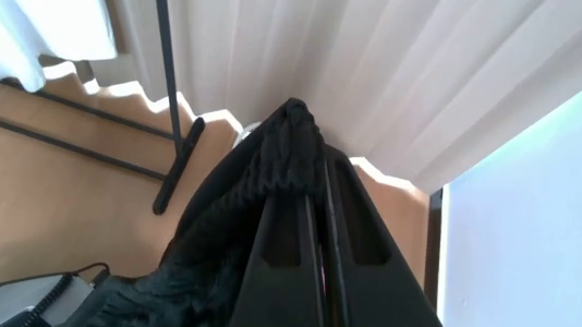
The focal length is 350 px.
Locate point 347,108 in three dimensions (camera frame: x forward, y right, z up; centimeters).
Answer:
(115.1, 18.2, 17.7)

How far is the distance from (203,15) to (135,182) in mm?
594

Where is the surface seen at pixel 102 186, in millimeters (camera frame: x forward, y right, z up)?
(1172, -623, -78)

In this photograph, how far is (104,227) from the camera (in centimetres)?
111.1

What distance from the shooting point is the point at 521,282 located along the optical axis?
34.12 inches

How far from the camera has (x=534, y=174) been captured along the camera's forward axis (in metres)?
0.94

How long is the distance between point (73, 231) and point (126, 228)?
0.512 feet

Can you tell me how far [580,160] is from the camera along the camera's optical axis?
82.5 centimetres

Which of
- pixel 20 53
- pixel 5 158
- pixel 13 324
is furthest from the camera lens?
pixel 5 158

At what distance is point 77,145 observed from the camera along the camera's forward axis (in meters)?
1.22

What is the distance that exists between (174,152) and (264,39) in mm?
556

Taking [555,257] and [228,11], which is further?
[228,11]

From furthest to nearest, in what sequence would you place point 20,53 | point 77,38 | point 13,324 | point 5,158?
point 5,158, point 77,38, point 20,53, point 13,324

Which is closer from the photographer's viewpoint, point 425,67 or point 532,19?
point 532,19

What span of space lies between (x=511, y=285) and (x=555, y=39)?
590mm

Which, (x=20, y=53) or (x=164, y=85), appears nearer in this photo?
(x=20, y=53)

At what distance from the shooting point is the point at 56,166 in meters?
1.17

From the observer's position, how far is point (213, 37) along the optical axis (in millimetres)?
1062

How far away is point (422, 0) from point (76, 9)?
0.84 m

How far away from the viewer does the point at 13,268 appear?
1.00m

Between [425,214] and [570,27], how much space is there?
80.5 centimetres

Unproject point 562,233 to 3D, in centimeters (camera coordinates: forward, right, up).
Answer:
(80.7, 62.0, -16.0)

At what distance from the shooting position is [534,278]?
0.84 m
